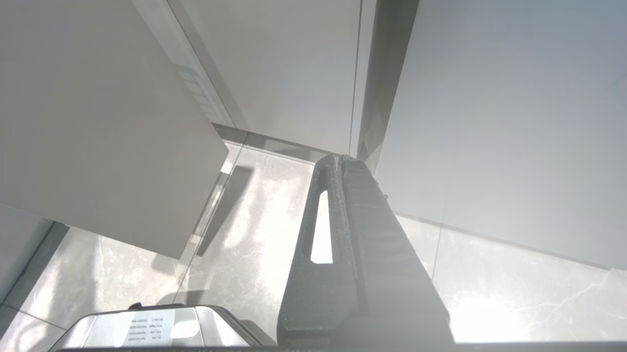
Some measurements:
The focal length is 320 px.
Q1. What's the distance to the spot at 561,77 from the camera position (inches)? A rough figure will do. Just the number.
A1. 13

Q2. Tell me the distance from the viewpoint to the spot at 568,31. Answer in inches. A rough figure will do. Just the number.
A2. 11

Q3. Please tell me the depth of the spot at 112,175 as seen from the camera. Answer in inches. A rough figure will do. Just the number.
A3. 19

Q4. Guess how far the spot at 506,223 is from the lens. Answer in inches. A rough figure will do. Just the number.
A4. 27

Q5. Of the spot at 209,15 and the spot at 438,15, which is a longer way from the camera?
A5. spot at 209,15

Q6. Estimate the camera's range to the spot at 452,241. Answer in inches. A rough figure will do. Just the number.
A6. 33

